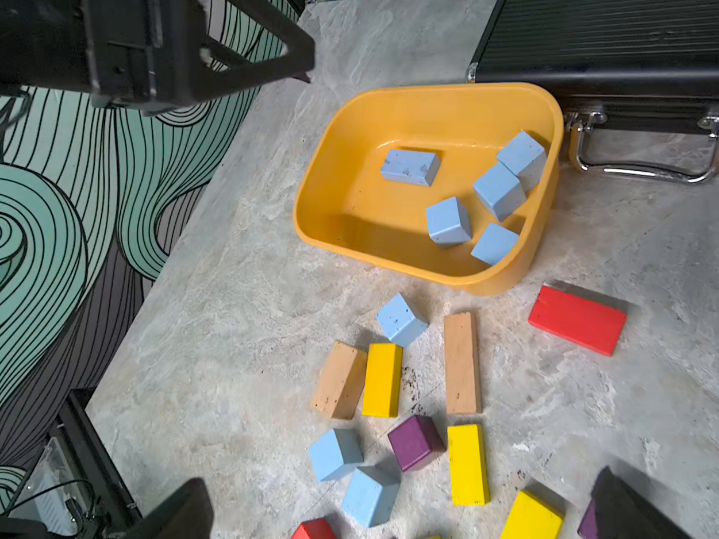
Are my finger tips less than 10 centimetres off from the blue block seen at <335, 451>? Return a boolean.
False

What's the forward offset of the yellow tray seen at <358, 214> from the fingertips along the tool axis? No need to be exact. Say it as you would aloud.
Thirty-six centimetres

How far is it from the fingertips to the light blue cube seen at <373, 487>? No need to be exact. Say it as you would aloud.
Twenty-two centimetres

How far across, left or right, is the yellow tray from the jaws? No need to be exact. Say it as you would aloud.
Left by four centimetres

